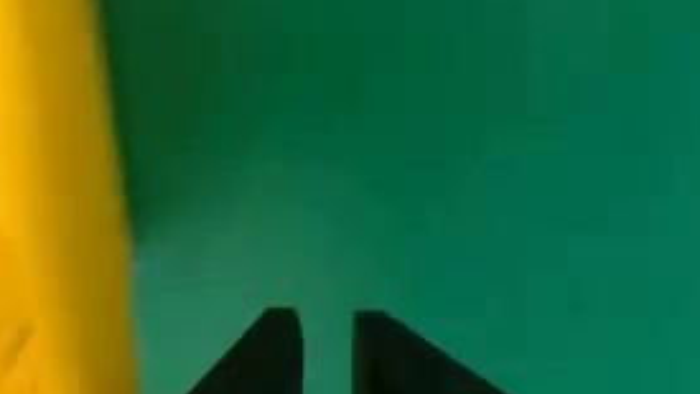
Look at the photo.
### What is the distance between the spot at 525,349 and the spot at 589,69, measured point to point (centimetres)?
The real-world distance between the spot at 525,349 and the spot at 589,69 is approximately 5.1 cm.

### Given 25 cm, is the spot at 698,29 nearer the camera than that? Reply YES or NO.
YES

### distance from the spot at 594,362 to the spot at 469,176 (centimetres)?
Between the spot at 594,362 and the spot at 469,176, the distance is 4.3 cm.

